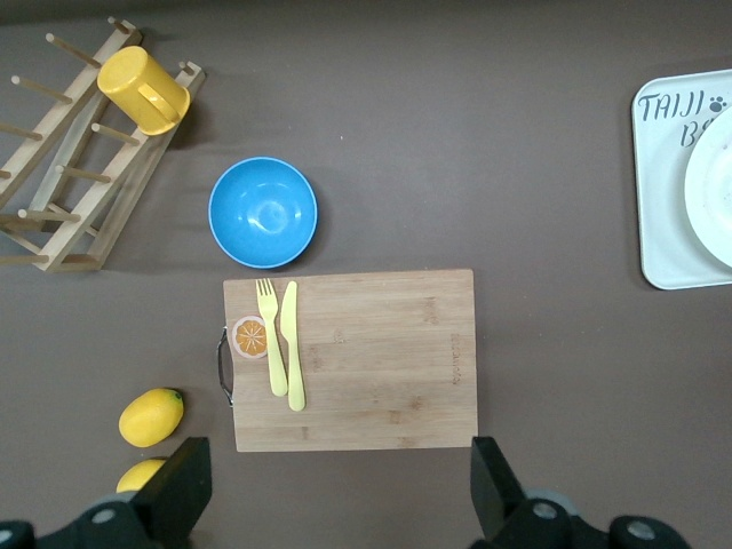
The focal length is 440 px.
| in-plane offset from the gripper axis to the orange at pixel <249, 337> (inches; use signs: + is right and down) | (-5.9, 2.1) |
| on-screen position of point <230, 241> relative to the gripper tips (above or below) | above |
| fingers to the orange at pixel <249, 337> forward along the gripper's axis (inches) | 16.6 |
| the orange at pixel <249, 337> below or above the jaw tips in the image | above |
